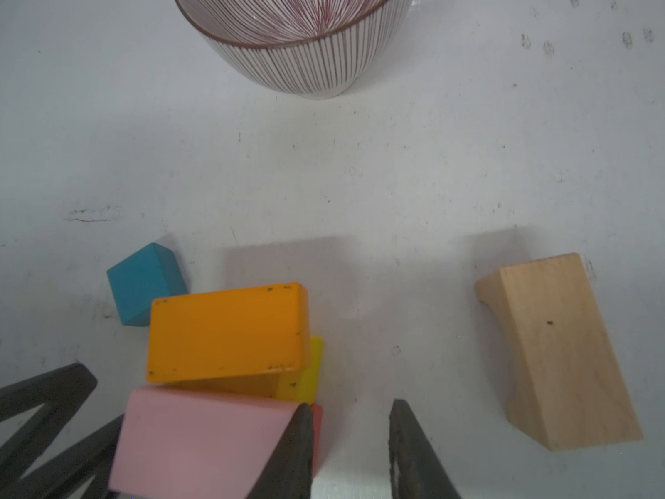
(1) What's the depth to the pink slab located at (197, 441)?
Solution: about 3.5 inches
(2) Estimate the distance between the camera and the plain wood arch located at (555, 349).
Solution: about 3.5 inches
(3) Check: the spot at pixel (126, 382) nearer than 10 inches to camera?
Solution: yes
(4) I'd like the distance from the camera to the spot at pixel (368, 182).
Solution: about 6.0 inches
